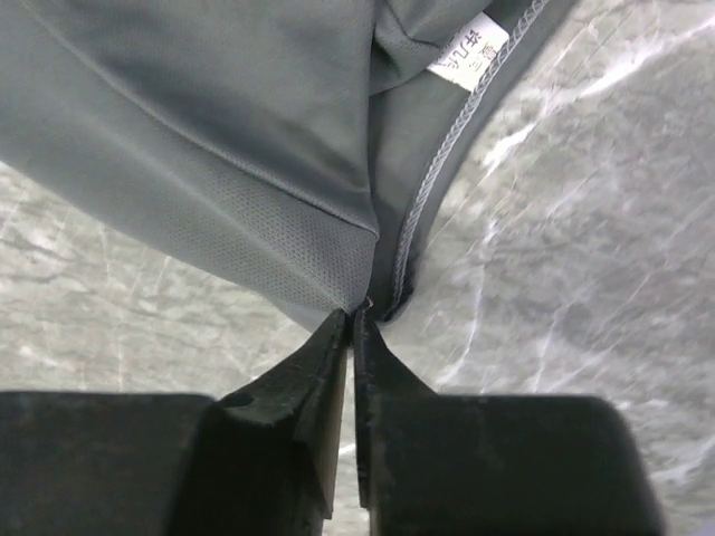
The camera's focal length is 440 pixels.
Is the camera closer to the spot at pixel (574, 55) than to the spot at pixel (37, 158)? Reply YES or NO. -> YES
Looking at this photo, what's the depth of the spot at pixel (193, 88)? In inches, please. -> Approximately 5.9 inches.
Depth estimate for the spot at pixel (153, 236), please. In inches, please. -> 6.6 inches, roughly.
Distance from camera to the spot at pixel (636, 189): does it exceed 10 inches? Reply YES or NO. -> NO
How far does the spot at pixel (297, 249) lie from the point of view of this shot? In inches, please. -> Somewhere near 5.8 inches.
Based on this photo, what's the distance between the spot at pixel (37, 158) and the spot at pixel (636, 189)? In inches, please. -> Somewhere around 8.8 inches.
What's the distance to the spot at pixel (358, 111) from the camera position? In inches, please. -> About 5.8 inches from the camera.
